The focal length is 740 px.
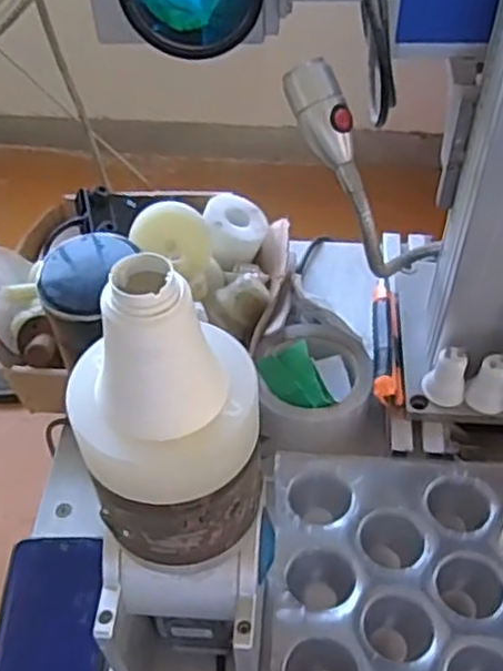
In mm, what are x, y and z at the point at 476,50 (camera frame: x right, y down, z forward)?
(141, -176, 479)

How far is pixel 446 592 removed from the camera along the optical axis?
19.22 inches

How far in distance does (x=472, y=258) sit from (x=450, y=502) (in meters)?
0.172

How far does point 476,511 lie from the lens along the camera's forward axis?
515mm

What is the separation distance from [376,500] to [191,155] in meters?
1.931

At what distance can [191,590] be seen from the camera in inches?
14.61

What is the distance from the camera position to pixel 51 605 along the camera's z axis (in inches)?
19.56

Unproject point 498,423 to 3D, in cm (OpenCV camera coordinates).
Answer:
(19.0, 6.9, 56.7)

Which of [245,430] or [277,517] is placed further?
[277,517]

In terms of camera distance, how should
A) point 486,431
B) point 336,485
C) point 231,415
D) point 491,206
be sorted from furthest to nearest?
point 486,431 → point 336,485 → point 491,206 → point 231,415

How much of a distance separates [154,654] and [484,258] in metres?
0.342

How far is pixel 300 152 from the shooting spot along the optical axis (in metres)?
2.226

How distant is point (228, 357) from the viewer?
30.6cm

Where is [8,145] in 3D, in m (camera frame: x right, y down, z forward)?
(-0.780, -0.600, 2.433)

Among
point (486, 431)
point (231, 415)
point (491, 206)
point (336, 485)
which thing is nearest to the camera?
point (231, 415)

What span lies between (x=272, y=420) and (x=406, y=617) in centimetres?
17.5

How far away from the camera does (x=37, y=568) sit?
20.48 inches

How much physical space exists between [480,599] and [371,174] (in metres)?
1.623

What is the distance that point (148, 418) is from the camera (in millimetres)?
280

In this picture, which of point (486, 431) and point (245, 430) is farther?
point (486, 431)

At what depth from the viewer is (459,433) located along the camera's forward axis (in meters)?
0.581

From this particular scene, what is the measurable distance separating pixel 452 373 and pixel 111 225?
31.6cm

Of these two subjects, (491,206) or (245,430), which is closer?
(245,430)
